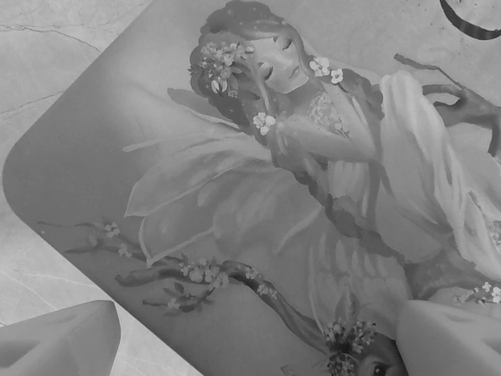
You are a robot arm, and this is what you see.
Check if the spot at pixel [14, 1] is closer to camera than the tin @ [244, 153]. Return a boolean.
False
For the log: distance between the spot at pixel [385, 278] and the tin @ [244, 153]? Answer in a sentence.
The vector from the spot at pixel [385, 278] to the tin @ [244, 153] has a length of 56 millimeters.
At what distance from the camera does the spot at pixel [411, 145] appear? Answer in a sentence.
The spot at pixel [411, 145] has a depth from the camera of 107 millimeters.
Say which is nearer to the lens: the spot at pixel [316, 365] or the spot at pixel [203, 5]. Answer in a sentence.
Checking the spot at pixel [316, 365] against the spot at pixel [203, 5], the one with less depth is the spot at pixel [316, 365].
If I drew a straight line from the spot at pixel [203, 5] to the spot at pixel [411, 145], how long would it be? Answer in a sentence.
The real-world distance between the spot at pixel [203, 5] and the spot at pixel [411, 145] is approximately 82 millimeters.
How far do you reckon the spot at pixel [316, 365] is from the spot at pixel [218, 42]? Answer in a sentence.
The actual distance between the spot at pixel [316, 365] and the spot at pixel [218, 42] is close to 103 millimeters.
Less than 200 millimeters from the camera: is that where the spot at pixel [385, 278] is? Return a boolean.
True
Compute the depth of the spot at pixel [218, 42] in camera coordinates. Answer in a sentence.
The spot at pixel [218, 42] appears at a camera distance of 113 millimeters.
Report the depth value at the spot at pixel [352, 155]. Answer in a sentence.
In this image, the depth of the spot at pixel [352, 155] is roughly 106 millimeters.
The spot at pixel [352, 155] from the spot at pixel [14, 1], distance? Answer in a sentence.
The estimated distance from the spot at pixel [14, 1] to the spot at pixel [352, 155] is 189 millimeters.
